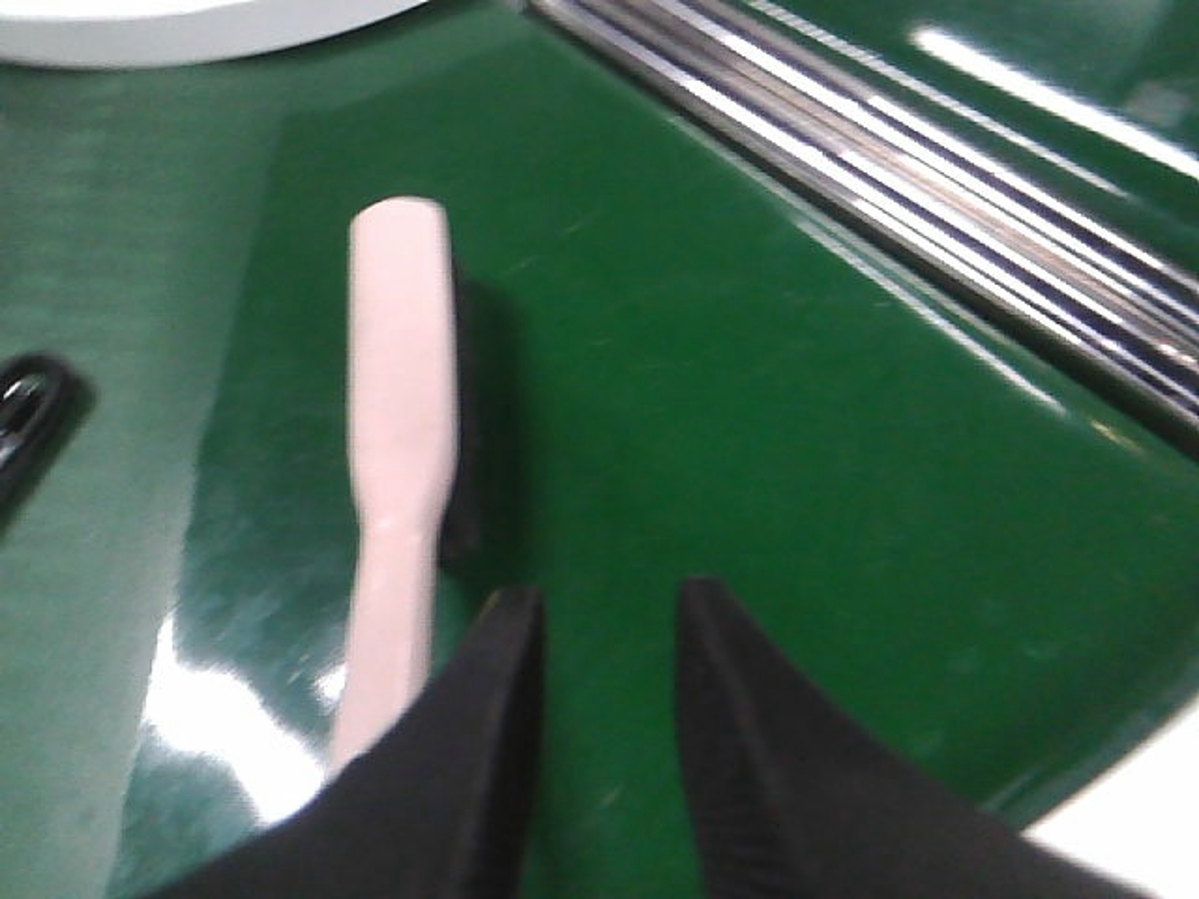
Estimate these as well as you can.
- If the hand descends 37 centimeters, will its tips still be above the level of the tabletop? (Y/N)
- N.
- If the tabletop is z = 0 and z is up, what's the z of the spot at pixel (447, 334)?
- It's 5.1 centimeters up.
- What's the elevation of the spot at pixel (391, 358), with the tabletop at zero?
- Its height is 5.5 centimeters.
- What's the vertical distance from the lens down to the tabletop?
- The camera is at 32.7 centimeters.
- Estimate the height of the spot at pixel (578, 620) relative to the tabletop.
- It's 0.0 centimeters up.
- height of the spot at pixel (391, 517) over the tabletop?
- It's 6.2 centimeters up.
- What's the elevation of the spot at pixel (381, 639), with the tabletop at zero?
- Its height is 7.3 centimeters.
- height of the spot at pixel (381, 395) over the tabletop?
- Its height is 5.5 centimeters.
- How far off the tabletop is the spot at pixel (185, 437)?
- Its height is 0.0 centimeters.
